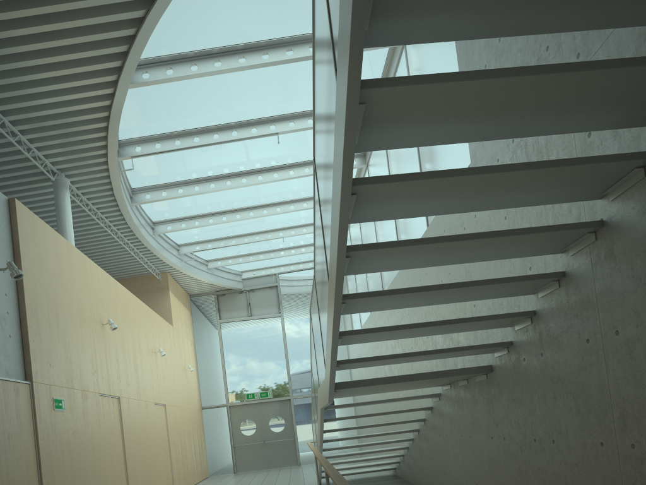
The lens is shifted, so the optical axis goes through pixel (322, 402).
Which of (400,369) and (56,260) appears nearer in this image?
(56,260)

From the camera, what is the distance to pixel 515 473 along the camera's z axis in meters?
4.78

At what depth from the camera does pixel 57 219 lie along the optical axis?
7.74 m

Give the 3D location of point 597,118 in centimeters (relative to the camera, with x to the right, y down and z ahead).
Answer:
(127, -131, 248)

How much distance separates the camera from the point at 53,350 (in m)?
6.51

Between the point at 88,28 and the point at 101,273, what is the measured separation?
153 inches

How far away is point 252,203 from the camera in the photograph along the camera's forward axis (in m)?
11.5

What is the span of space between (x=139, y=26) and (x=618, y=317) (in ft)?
17.4

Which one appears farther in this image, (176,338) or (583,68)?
(176,338)

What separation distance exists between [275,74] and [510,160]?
4.56 meters

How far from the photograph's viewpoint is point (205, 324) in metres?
16.7

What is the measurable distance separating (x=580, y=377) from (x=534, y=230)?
1.05m

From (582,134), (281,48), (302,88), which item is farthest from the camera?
(302,88)

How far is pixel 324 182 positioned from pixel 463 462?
3949 mm

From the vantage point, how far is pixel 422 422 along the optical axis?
26.2ft

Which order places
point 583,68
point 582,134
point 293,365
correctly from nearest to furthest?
point 583,68
point 582,134
point 293,365

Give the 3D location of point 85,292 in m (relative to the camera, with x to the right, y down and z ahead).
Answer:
(-3.45, -1.61, 7.79)

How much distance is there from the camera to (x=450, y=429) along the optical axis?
664cm

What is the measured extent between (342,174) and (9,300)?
189 inches

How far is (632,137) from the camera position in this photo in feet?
9.07

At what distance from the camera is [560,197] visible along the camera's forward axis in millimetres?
2981

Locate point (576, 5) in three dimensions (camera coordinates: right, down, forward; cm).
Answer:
(93, -145, 196)
